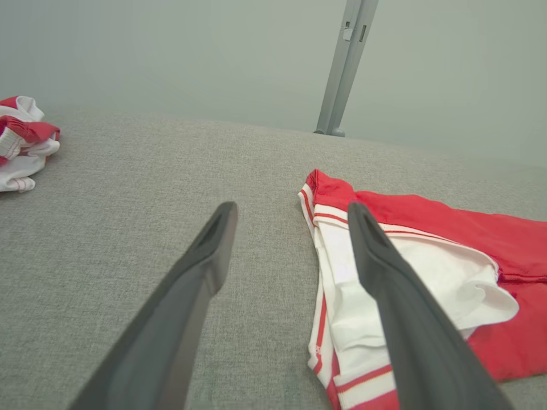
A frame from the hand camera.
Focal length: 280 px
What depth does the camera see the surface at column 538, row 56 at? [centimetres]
About 65.2 centimetres
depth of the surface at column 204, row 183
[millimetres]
About 290 millimetres
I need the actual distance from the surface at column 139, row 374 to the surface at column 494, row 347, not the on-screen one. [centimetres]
About 22.2 centimetres
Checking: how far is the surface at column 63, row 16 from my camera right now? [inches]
About 23.0 inches
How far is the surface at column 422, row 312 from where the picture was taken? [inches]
About 2.6 inches
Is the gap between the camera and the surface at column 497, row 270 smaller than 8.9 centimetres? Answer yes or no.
No
